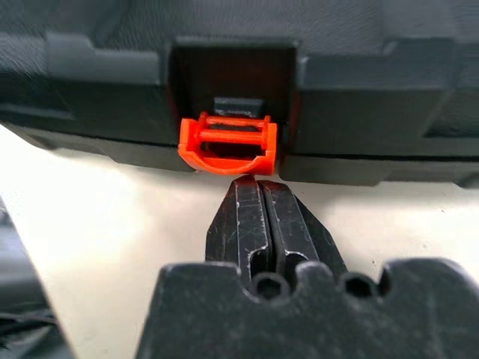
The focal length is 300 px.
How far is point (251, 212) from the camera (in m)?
0.071
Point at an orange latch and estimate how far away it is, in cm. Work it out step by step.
Pixel: (218, 145)
Edge pixels: (180, 141), (276, 147)
Span in pixels = √((276 - 180)² + (147 - 141)²) = 96 px
Physical span ≈ 2.5 cm
Distance from the camera = focal length × physical span / span in pixels = 300 × 2.5 / 96 = 7.8 cm
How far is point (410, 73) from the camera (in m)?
0.066
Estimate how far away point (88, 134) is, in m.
0.102
